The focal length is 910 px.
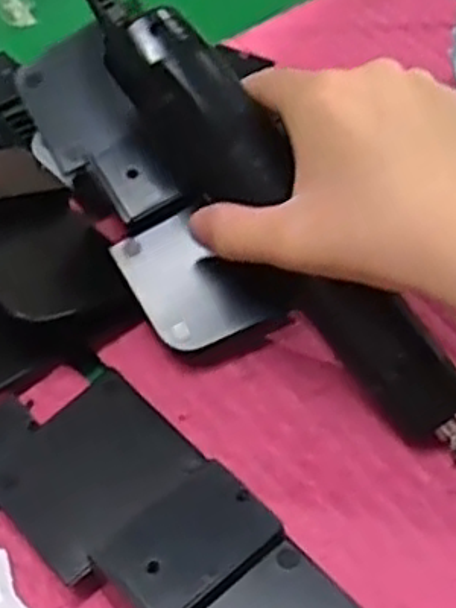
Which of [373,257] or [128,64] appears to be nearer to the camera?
[373,257]

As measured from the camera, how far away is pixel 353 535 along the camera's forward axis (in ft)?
1.138

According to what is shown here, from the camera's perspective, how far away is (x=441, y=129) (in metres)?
0.329

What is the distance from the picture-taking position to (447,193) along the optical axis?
0.317 meters

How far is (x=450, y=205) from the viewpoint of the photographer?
31.5 centimetres

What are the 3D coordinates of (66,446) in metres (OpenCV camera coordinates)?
(-0.065, 0.057, 0.359)

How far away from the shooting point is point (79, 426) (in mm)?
365

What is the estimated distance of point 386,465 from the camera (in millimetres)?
367

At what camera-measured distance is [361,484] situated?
361mm

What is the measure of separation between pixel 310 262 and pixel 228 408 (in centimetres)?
8.4

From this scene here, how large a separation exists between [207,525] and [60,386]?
0.104m

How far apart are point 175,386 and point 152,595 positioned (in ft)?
0.345

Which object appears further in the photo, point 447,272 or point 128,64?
point 128,64

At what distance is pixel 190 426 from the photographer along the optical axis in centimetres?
37.8

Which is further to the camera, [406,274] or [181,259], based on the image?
[181,259]

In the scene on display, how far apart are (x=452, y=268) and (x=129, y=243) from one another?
5.59 inches

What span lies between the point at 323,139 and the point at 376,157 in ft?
0.067

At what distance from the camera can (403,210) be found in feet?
1.039

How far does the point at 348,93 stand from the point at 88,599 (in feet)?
0.679

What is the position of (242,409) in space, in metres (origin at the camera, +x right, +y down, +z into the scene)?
(0.006, 0.045, 0.381)

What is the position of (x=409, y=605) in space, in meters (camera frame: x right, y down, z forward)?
(0.067, 0.111, 0.331)
